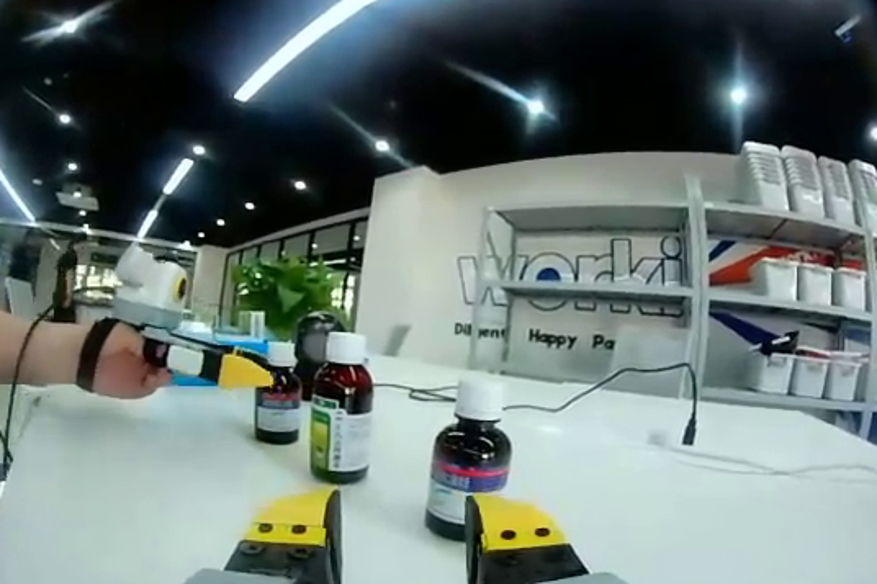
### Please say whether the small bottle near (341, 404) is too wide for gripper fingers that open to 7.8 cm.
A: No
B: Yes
A

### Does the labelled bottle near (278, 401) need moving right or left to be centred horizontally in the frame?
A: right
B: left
A

